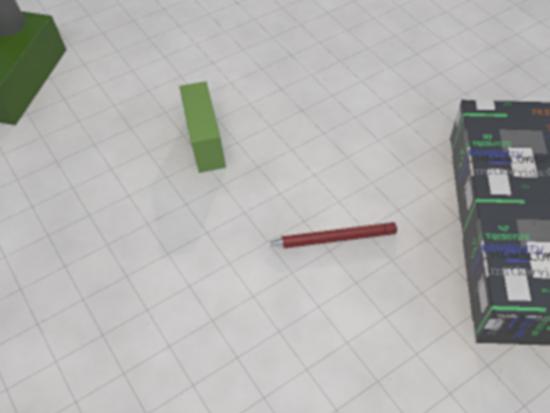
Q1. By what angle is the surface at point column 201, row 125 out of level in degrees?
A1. ~0°.

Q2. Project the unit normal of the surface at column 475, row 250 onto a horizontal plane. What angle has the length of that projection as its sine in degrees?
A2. ~89°.

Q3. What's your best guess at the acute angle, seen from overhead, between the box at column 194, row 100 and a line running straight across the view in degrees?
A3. ~77°.

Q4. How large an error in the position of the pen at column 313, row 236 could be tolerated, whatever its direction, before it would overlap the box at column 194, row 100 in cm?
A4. ~8.7 centimeters.

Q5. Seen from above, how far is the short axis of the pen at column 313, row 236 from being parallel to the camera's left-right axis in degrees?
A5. ~87°.

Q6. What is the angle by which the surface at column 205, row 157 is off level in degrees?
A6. ~90°.

